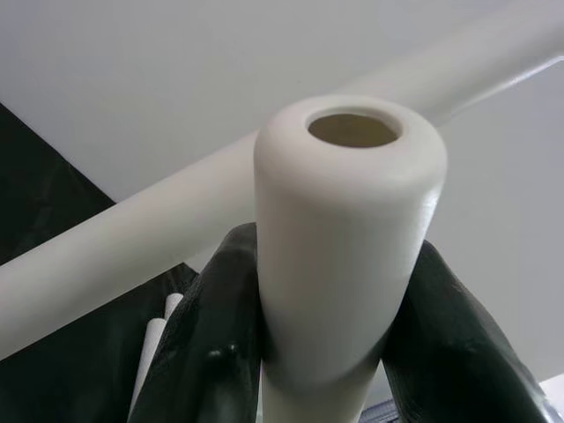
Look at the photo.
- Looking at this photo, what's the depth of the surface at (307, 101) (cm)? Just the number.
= 6.7
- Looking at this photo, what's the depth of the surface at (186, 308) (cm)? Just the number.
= 6.1
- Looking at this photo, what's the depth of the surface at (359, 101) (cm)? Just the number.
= 6.6
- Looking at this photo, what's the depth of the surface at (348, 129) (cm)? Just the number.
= 6.7
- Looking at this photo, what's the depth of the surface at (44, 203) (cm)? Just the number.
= 41.1
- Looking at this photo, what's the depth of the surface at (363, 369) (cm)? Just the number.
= 7.1
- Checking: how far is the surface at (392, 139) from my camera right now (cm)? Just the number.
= 6.3
